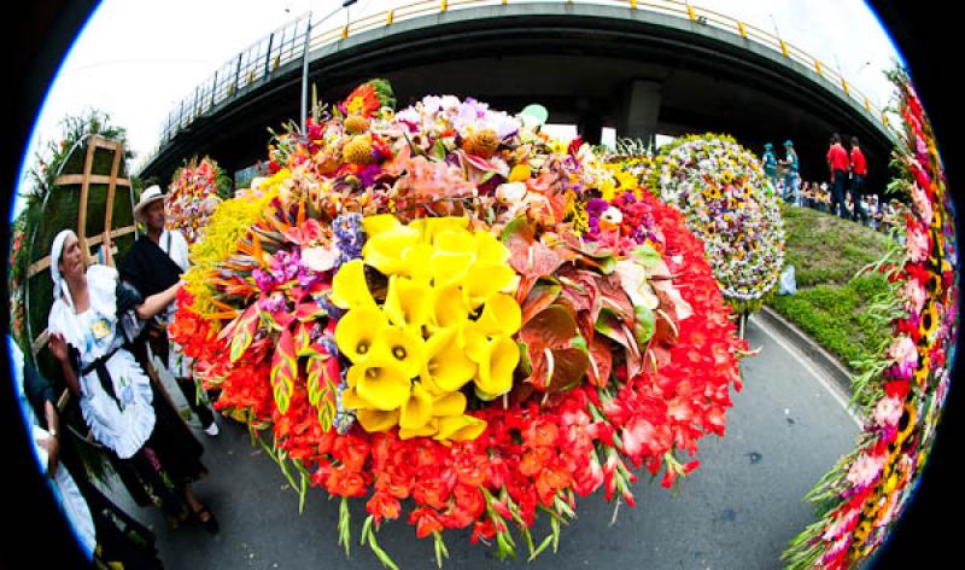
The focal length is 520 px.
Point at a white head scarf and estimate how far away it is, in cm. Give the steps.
Location: (56, 271)
Edges: (60, 232), (71, 308)
Apparent size = sqrt((71 - 60)^2 + (308 - 232)^2) = 77 px
Physical size ≈ 35.6 cm
Distance from the camera = focal length * physical size / apparent size = 520 * 35.6 / 77 = 240.4 cm
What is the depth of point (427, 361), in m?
2.402
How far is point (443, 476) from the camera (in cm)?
266.6
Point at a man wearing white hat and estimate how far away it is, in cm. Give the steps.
Location: (157, 277)
Edges: (145, 190), (208, 434)
Apparent size = sqrt((208 - 145)^2 + (434 - 190)^2) = 252 px
Physical size ≈ 148.5 cm
Distance from the camera = focal length * physical size / apparent size = 520 * 148.5 / 252 = 306.4 cm
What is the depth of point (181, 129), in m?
2.834
